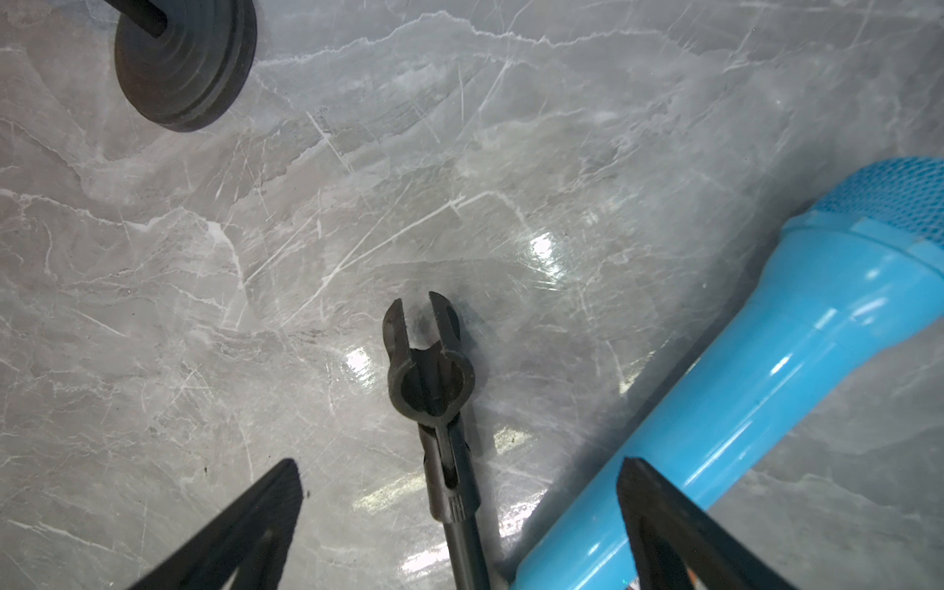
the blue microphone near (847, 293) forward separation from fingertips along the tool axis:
0.033 m.
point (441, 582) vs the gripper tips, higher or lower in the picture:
Lower.
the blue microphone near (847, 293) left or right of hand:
Right.
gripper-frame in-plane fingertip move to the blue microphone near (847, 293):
0.124 m right and 0.039 m up.
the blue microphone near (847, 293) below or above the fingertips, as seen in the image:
Above.
